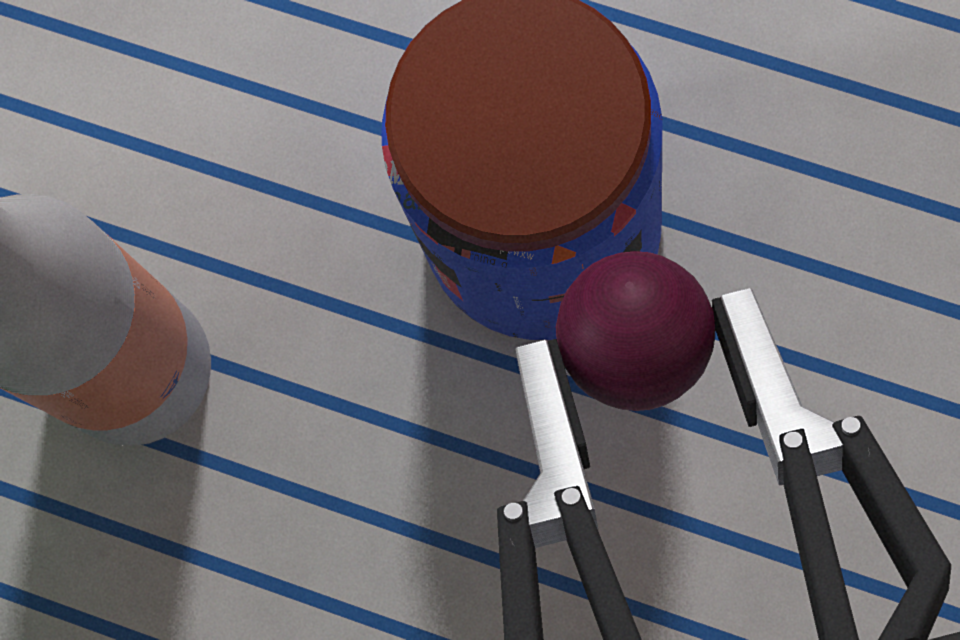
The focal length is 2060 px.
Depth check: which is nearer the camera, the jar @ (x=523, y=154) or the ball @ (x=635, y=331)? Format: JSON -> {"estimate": "ball"}
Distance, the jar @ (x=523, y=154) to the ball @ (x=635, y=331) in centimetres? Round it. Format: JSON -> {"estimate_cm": 11}
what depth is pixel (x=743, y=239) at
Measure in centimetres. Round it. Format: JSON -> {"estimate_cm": 76}
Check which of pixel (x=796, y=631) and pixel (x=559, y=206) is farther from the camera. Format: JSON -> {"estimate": "pixel (x=796, y=631)"}
